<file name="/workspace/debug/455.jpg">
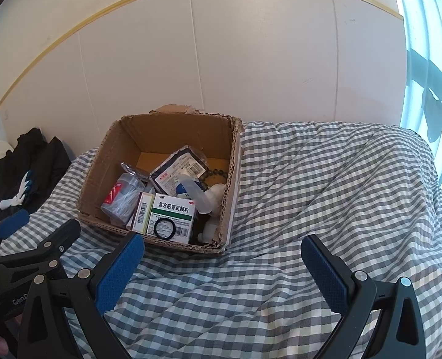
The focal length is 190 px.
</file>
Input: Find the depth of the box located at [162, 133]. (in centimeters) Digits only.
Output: 39.9
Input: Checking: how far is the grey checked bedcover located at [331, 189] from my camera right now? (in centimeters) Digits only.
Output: 35.4
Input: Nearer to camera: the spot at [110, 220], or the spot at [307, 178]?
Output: spot at [110, 220]
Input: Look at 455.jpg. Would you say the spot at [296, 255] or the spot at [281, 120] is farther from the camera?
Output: spot at [281, 120]
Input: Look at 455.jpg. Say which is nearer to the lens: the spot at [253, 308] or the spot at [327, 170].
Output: spot at [253, 308]
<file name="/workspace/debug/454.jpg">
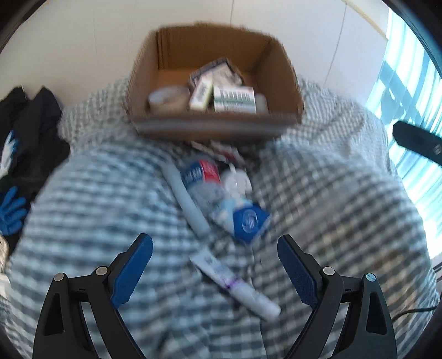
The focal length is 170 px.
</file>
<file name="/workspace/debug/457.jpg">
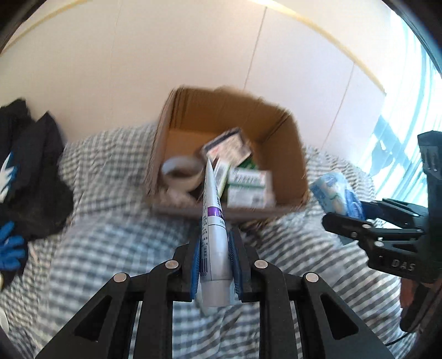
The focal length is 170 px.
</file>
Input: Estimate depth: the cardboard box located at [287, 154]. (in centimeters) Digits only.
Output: 32.4
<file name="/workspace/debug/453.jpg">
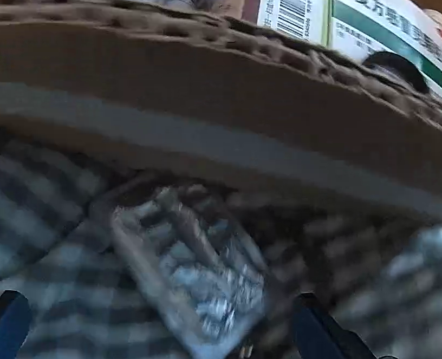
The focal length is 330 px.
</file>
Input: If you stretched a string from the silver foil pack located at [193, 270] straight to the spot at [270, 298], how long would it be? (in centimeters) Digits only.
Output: 4.1
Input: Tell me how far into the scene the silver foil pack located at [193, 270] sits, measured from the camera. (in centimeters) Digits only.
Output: 13.3
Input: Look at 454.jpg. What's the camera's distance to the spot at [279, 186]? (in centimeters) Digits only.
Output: 22.9
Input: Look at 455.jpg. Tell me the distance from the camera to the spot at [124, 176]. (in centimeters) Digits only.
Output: 34.7
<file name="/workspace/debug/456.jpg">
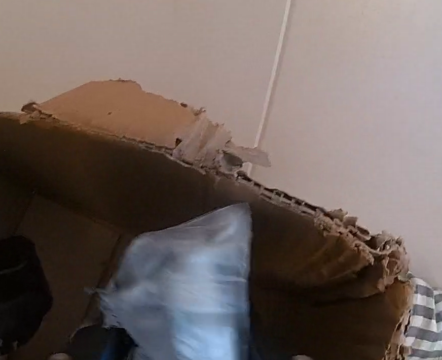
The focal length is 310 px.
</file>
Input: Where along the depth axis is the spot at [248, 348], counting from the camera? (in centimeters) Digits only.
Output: 8.3
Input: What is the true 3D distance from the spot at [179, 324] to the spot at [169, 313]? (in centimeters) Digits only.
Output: 0.4
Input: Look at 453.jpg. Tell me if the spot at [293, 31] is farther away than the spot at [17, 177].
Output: no
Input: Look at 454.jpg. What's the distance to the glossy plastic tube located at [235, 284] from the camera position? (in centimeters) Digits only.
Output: 14.7
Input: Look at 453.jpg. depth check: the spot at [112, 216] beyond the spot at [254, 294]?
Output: no
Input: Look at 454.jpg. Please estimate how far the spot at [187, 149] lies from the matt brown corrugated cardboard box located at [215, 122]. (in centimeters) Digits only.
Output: 8.8
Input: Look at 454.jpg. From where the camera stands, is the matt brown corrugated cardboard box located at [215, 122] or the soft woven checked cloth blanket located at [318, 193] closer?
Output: soft woven checked cloth blanket
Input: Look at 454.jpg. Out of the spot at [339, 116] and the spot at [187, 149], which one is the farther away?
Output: spot at [339, 116]
